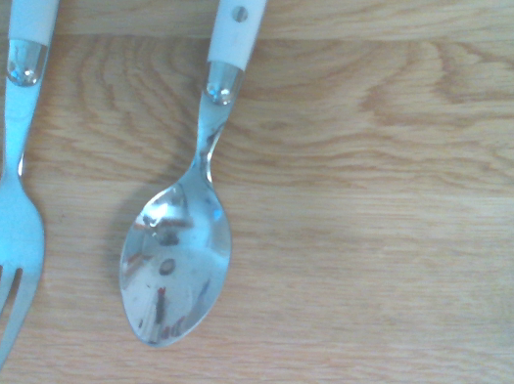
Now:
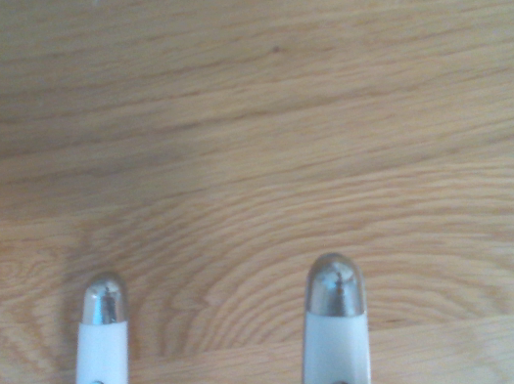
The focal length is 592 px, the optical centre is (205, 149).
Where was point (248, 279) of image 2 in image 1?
out of view
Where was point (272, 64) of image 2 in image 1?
out of view
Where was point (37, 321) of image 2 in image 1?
out of view
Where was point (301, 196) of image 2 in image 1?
out of view
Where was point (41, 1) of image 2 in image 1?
out of view
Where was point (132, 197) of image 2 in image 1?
out of view
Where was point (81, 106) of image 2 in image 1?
out of view
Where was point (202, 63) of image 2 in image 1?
out of view
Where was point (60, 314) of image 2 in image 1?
out of view
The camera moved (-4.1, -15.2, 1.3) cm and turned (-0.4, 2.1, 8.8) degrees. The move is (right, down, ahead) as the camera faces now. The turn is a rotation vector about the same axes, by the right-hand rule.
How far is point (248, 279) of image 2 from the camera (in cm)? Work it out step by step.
In image 1: out of view, so can't triangulate
Depth by eye ≈ 19.2 cm
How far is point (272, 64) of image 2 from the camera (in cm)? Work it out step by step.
In image 1: out of view, so can't triangulate
Depth by eye ≈ 19.0 cm
